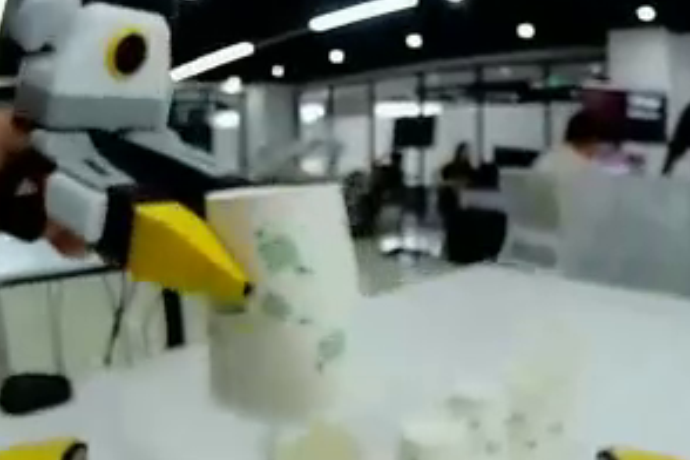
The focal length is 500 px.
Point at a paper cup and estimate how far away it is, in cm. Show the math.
Pixel: (275, 343)
Opposite edges: (281, 187), (285, 419)
Size in pixels = sqrt((285 - 281)^2 + (419 - 187)^2) = 232 px
True size ≈ 8.3 cm
Depth = focal length * true size / size in pixels = 500 * 8.3 / 232 = 17.9 cm
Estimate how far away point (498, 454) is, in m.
0.384
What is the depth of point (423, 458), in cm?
31.5
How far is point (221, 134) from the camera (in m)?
5.714
